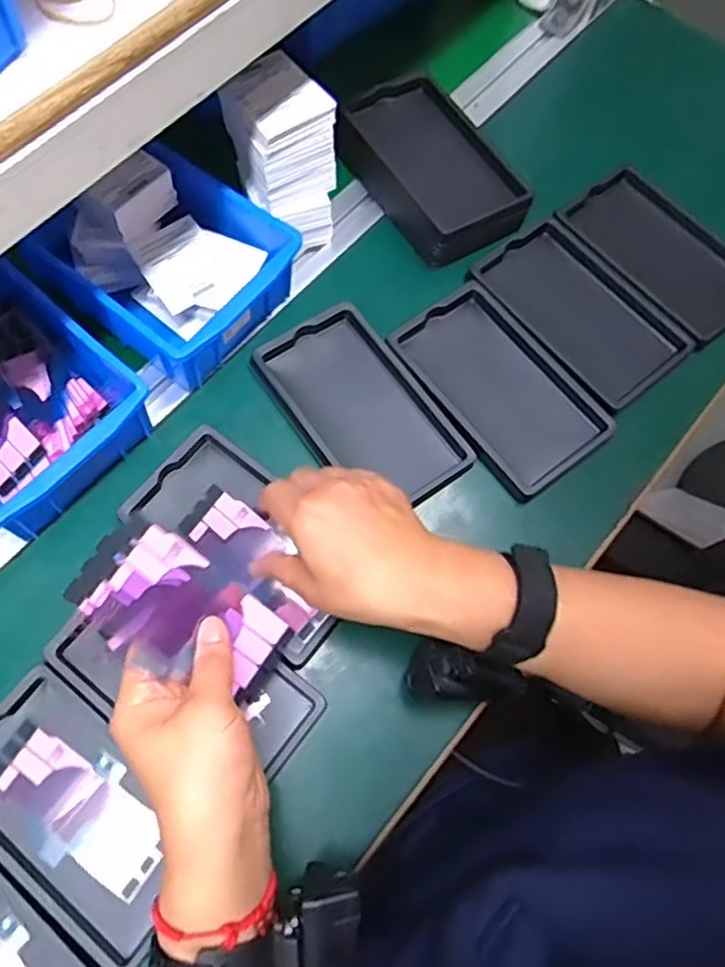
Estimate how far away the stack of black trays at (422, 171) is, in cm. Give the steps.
Edge pixels: (366, 92), (491, 243)
Real span ≈ 16.3 cm
Apparent span = √((491 − 366)² + (243 − 92)²) = 196 px
Focal length ≈ 670 px
Distance from the camera = focal length × real span ÷ apparent span = 670 × 16.3 ÷ 196 = 55.7 cm
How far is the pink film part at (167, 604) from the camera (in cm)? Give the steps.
Edge pixels: (103, 539), (257, 678)
Real span ≈ 11.3 cm
Apparent span = √((257 − 103)² + (678 − 539)²) = 207 px
Distance from the camera = focal length × real span ÷ apparent span = 670 × 11.3 ÷ 207 = 36.6 cm
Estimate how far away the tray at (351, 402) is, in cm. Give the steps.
Edge pixels: (294, 329), (428, 496)
Real span ≈ 15.8 cm
Apparent span = √((428 − 294)² + (496 − 329)²) = 214 px
Distance from the camera = focal length × real span ÷ apparent span = 670 × 15.8 ÷ 214 = 49.5 cm
